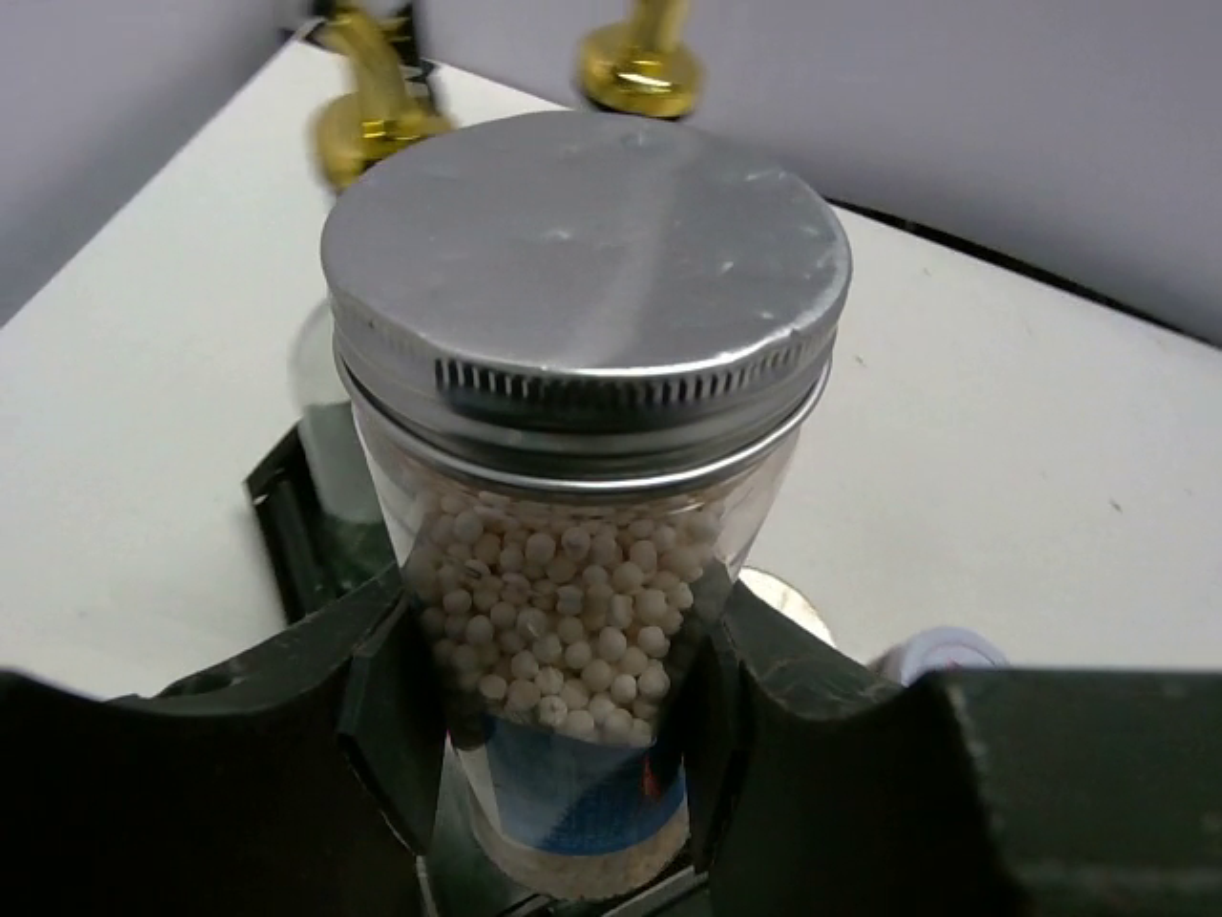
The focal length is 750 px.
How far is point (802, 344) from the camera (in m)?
0.075
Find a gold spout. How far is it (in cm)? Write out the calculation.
Position in the image: (634, 65)
Opposite edges: (579, 60), (695, 60)
Size in the image = 695 - 579 = 116 px
Physical size ~ 3.2 cm
Distance = focal length * physical size / size in the image = 750 * 3.2 / 116 = 20.7 cm
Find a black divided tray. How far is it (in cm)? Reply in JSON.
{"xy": [277, 486], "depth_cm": 36.1}
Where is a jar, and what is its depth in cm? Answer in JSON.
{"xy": [587, 304], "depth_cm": 7.3}
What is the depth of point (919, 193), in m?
0.650
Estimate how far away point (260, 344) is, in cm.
45.0
